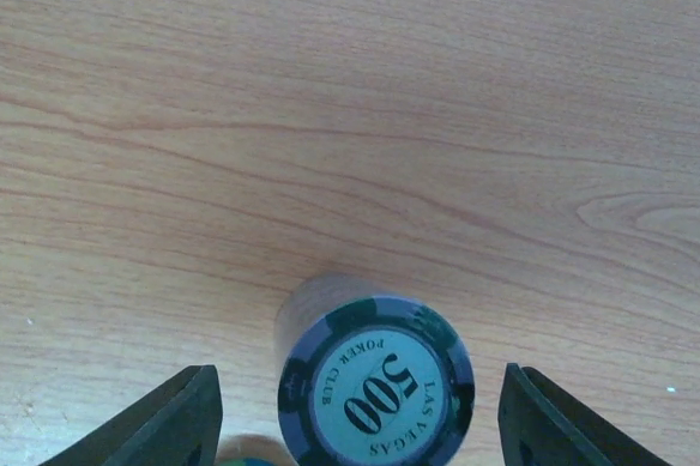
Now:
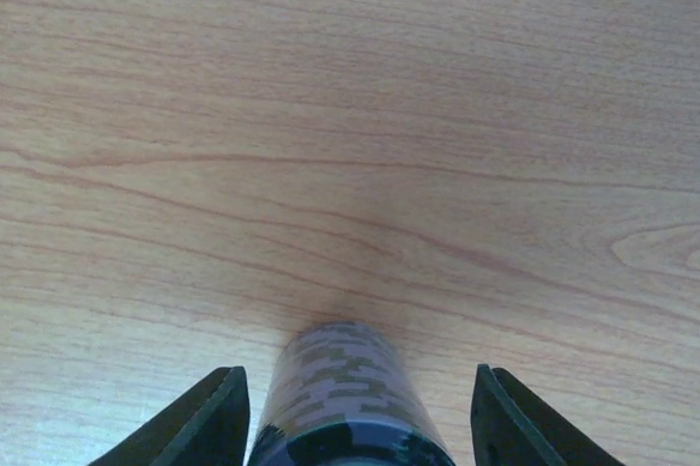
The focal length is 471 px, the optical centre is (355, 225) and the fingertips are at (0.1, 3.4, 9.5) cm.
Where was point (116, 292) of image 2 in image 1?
[155, 244]
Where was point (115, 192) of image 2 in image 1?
[156, 153]
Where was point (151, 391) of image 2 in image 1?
[185, 335]
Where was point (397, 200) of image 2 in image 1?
[403, 167]
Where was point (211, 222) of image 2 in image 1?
[242, 182]
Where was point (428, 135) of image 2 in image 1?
[428, 113]
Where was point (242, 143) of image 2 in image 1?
[272, 114]
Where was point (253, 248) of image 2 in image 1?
[280, 205]
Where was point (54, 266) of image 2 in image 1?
[97, 219]
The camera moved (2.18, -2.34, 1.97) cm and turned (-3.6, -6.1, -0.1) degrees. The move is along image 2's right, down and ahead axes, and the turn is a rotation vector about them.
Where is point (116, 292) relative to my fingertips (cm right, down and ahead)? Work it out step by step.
Same point in image 1: (155, 244)
Lens distortion: small
With the camera's turn undone = (155, 244) rotated by (3.6, 6.1, 0.1) degrees = (212, 214)
Disparity in x = 212 − 116 = 96 px
Pixels from centre = 212 − 355 = -143 px
Depth = (focal length × move right − pixels from centre × move ahead) / disparity = (471 × 2.18 − (-143) × 1.97) / 96 = (1026.78 − (-281.71)) / 96 = 1308.49 / 96 = 13.6 cm
Right of the camera = (x − centre x) × depth / focal length = (116 − 355) × 13.6 / 471 = -6.9 cm
Down from the camera = (y − centre y) × depth / focal length = (292 − 225) × 13.6 / 471 = 1.9 cm
Offset = (right, down, depth) − fingertips = (-6.9, 1.9, 13.6) − (0.1, 3.4, 9.5) = (-7.0, -1.5, 4.1) cm
If I closed now, would that point be between the fingertips? no
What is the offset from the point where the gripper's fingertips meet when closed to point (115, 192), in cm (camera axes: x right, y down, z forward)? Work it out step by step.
Same point in image 1: (156, 153)
Lens distortion: small
With the camera's turn undone = (156, 153) rotated by (3.6, 6.1, 0.1) degrees = (211, 125)
Disparity in x = 211 − 115 = 96 px
Pixels from centre = 211 − 355 = -144 px
Depth = (focal length × move right − pixels from centre × move ahead) / disparity = (471 × 2.18 − (-144) × 1.97) / 96 = (1026.78 − (-283.68)) / 96 = 1310.46 / 96 = 13.7 cm
Right of the camera = (x − centre x) × depth / focal length = (115 − 355) × 13.7 / 471 = -7.0 cm
Down from the camera = (y − centre y) × depth / focal length = (192 − 225) × 13.7 / 471 = -1.0 cm
Offset = (right, down, depth) − fingertips = (-7.0, -1.0, 13.7) − (0.1, 3.4, 9.5) = (-7.1, -4.4, 4.2) cm
If I closed now, would that point be between the fingertips? no
